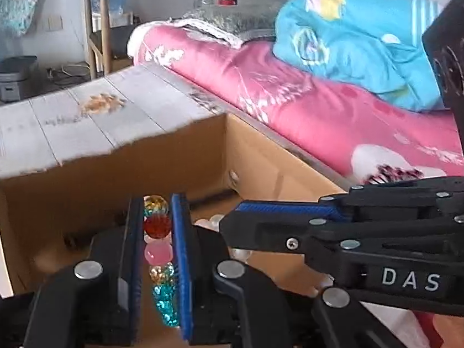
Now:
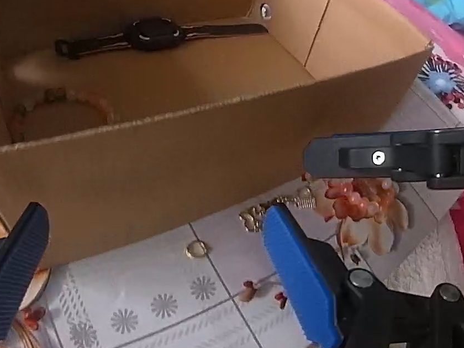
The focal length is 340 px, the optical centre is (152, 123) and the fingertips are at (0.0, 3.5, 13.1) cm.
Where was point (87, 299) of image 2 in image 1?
out of view
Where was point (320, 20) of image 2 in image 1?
[275, 188]
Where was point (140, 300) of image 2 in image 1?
out of view
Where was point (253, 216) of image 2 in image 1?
out of view
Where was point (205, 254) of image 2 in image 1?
out of view
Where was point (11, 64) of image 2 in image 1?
[32, 254]
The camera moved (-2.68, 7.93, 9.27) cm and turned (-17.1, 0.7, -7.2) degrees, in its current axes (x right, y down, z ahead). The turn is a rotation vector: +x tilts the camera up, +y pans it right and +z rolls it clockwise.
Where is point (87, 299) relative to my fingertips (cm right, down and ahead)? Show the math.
Same point in image 1: out of view, so can't triangulate
Depth by eye ≈ 16.7 cm
Right of the camera ≈ -3.6 cm
Down from the camera ≈ 9.7 cm
From the fingertips = (right, down, depth) − fingertips = (-3.6, 9.7, 16.7) − (0.0, 3.5, 13.1) = (-3.6, 6.2, 3.6) cm
Between the fingers? no
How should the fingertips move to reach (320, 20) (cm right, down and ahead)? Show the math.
Same point in image 1: (275, 188)
Lens distortion: too large to triangulate
Depth by eye ≈ 28.7 cm
Right of the camera ≈ 16.1 cm
Down from the camera ≈ -9.9 cm
From the fingertips = (right, down, depth) − fingertips = (16.1, -9.9, 28.7) − (0.0, 3.5, 13.1) = (16.1, -13.4, 15.6) cm
Between the fingers? no
